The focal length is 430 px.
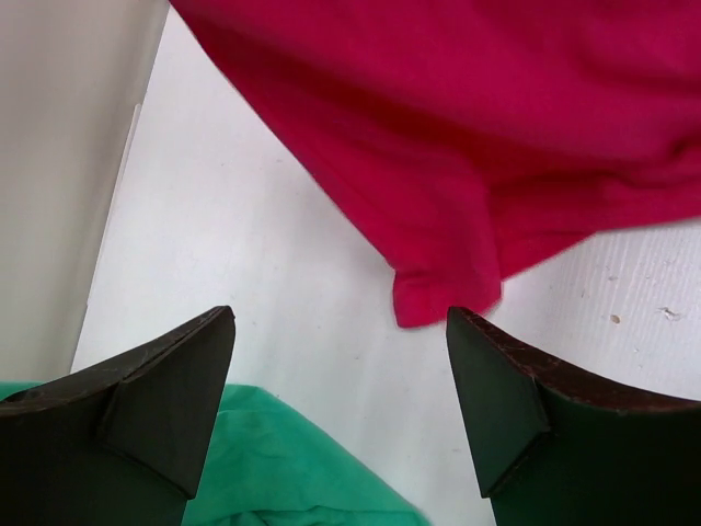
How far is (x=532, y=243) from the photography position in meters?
0.28

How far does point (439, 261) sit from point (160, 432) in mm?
217

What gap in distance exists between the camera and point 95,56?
1.486 ft

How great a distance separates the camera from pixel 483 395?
0.350ft

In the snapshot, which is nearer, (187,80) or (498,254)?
(498,254)

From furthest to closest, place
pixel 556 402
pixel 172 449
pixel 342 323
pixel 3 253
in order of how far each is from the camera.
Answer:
pixel 3 253 → pixel 342 323 → pixel 172 449 → pixel 556 402

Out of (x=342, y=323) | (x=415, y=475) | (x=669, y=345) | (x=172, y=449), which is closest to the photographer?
(x=172, y=449)

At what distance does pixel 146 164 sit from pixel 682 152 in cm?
46.3

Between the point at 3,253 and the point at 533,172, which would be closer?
the point at 533,172

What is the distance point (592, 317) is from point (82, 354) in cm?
49.1

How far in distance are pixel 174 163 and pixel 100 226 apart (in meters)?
0.12

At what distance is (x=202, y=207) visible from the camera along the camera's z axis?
413 millimetres

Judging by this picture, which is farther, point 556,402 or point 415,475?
point 415,475

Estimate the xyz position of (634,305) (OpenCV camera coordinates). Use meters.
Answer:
(0.167, 0.021, 0.252)

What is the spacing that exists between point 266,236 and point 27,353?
31.5 centimetres

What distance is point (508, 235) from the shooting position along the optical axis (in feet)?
0.92

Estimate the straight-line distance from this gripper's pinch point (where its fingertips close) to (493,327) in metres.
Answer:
0.05

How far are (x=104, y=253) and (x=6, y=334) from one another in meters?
0.12

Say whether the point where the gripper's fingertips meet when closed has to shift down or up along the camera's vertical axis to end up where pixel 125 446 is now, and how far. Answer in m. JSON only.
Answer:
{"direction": "down", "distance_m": 0.017}

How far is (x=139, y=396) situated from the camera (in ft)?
0.28

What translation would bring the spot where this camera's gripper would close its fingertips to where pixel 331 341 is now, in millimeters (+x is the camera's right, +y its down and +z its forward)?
(-12, 40, 186)

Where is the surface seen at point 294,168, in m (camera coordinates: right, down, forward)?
(-0.051, -0.087, 0.371)

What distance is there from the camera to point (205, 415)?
0.401ft

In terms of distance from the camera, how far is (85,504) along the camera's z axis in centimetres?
7.1

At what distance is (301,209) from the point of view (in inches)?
14.26

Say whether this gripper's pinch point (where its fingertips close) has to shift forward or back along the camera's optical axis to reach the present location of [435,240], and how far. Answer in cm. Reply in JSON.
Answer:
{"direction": "forward", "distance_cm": 12.3}

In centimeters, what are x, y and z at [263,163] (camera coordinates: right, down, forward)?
(-8.1, -9.5, 38.6)
